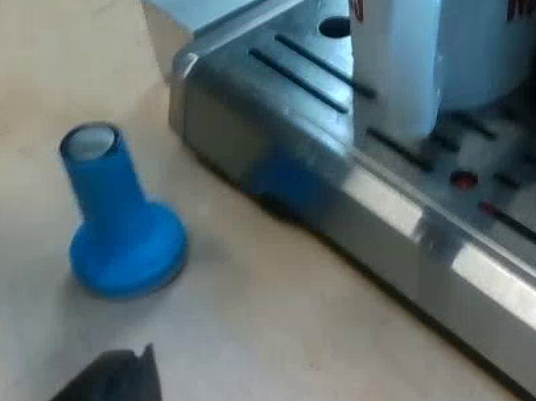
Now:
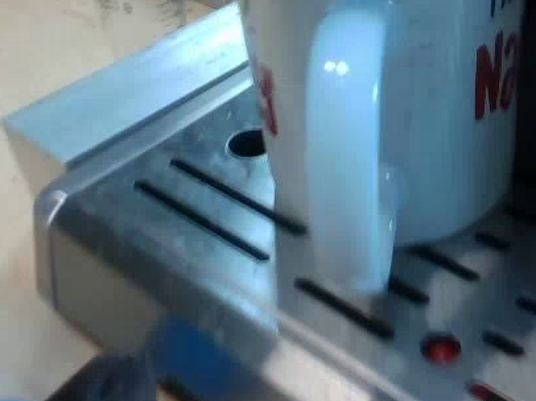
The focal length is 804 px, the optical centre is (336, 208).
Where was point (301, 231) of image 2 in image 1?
[372, 95]
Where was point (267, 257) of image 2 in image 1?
[346, 111]
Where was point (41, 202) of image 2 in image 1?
[179, 61]
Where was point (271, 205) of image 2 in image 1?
[350, 75]
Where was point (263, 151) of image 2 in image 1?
[347, 33]
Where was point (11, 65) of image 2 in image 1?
out of view
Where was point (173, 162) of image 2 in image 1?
[277, 37]
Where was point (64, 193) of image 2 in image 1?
[195, 55]
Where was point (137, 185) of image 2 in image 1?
[251, 52]
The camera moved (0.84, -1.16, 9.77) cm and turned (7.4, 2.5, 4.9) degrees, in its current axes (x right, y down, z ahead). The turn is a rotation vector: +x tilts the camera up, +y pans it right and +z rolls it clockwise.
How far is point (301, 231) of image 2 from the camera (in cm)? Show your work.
In image 1: (372, 95)
Lens distortion: small
With the camera's turn undone = (372, 95) rotated by (-7.4, -2.5, -4.9) degrees = (331, 198)
Parallax in y = 198 - 231 = -33 px
Pixels from centre = 198 - 208 = -10 px
Depth = (focal length × move down - pixels from centre × move ahead) / parallax = (804 × (-1.16) - (-10) × 9.77) / (-33) = (-932.64 - (-97.7)) / (-33) = -834.94 / (-33) = 25.3 cm
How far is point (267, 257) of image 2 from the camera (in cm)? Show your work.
In image 1: (346, 111)
Lens distortion: small
With the camera's turn undone = (346, 111) rotated by (-7.4, -2.5, -4.9) degrees = (307, 216)
Parallax in y = 216 - 257 = -41 px
Pixels from centre = 216 - 208 = 8 px
Depth = (focal length × move down - pixels from centre × move ahead) / parallax = (804 × (-1.16) - 8 × 9.77) / (-41) = (-932.64 - 78.16) / (-41) = -1010.8 / (-41) = 24.7 cm
